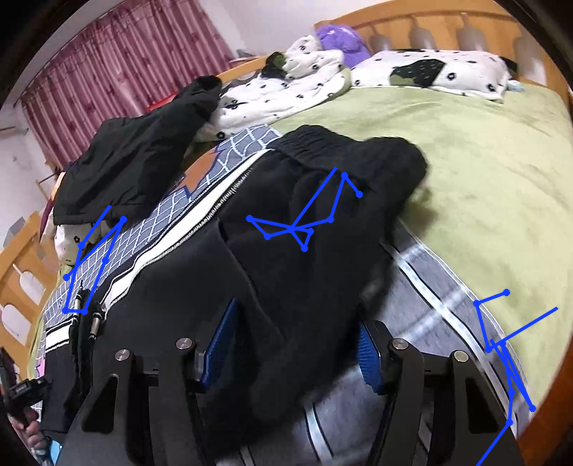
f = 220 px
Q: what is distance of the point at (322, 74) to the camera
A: I'd estimate 0.638 metres.
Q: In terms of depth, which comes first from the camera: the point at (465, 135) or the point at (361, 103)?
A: That would be the point at (465, 135).
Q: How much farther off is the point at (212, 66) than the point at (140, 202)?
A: Something like 1.283 metres.
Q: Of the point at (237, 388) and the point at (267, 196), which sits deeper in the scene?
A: The point at (267, 196).
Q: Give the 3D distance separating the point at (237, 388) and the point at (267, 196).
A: Close to 0.119 metres.
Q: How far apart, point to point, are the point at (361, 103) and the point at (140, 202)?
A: The distance is about 0.538 metres.
